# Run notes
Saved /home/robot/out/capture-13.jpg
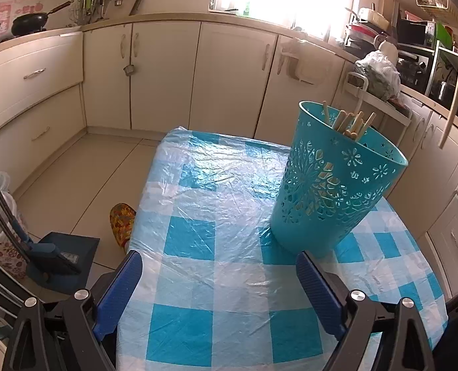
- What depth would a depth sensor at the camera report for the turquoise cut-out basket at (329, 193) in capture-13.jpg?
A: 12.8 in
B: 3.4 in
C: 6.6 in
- C
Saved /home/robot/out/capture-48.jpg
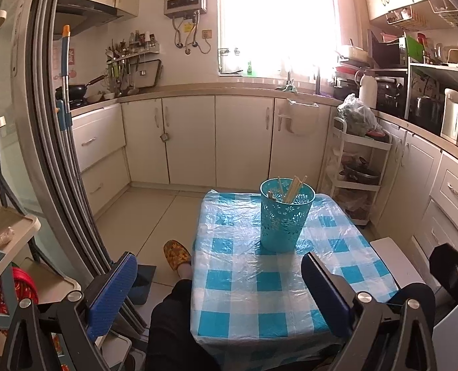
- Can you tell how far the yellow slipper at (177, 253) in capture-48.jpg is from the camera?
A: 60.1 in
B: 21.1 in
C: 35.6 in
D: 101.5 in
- C
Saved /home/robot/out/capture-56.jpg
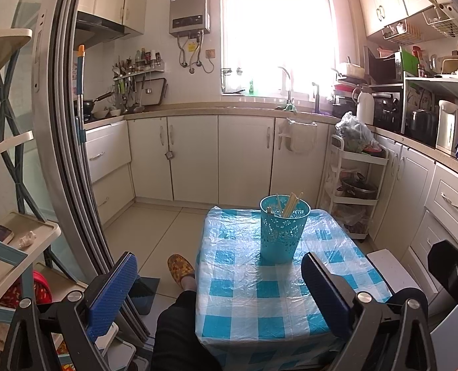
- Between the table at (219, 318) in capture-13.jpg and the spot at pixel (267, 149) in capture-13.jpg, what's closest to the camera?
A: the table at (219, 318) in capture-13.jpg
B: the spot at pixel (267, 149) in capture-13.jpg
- A
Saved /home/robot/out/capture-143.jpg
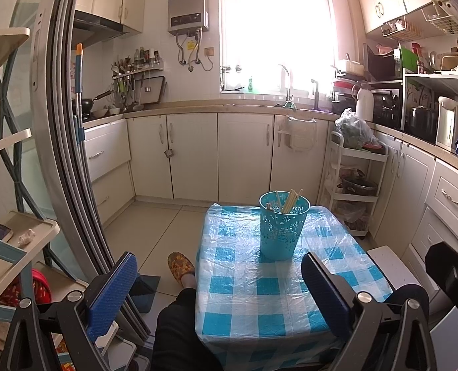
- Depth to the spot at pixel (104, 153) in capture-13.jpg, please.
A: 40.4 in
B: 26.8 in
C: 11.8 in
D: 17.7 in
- A
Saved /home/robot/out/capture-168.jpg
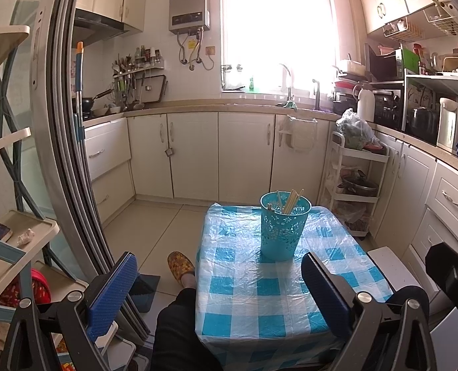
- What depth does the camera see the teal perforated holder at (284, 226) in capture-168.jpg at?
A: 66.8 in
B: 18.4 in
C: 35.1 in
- B
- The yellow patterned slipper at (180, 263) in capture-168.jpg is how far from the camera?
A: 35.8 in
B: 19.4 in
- A
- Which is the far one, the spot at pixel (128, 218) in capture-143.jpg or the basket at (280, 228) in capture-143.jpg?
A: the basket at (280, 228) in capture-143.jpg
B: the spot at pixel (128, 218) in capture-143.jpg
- B
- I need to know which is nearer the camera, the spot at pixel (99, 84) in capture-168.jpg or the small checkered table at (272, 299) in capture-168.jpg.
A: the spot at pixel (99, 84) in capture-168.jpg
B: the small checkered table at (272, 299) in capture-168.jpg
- B
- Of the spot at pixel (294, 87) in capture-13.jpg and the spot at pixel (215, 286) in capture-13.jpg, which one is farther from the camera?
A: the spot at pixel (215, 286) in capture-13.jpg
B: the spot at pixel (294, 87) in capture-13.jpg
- B
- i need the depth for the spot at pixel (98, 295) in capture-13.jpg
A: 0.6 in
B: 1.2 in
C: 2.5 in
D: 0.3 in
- C
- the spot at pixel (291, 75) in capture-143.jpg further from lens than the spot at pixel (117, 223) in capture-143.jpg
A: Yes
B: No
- A
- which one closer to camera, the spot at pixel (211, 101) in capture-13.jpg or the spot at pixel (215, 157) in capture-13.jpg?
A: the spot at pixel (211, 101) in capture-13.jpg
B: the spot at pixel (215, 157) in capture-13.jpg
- B
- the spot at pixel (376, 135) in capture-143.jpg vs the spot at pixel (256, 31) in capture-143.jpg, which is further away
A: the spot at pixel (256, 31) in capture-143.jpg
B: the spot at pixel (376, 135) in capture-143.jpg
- A
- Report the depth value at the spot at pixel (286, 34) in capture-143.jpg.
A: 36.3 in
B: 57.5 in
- B
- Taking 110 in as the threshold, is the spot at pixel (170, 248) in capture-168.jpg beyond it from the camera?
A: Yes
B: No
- B
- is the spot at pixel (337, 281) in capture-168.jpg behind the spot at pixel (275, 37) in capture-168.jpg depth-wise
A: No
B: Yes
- A
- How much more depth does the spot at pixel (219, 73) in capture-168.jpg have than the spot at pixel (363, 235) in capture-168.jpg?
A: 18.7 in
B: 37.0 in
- A
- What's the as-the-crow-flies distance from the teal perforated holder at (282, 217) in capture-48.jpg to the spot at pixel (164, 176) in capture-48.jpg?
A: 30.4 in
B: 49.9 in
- B
